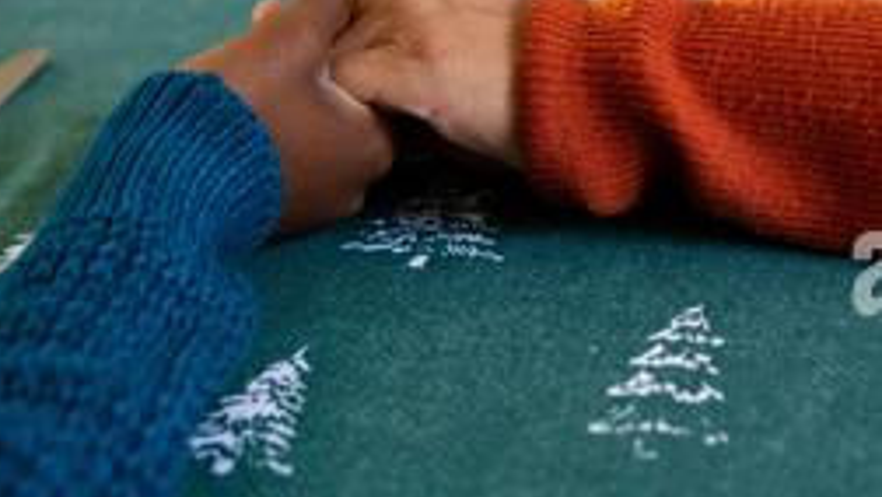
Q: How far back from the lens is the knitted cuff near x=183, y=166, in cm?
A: Approx. 120.9 cm
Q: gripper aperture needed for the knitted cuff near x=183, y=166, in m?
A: Approx. 0.078 m
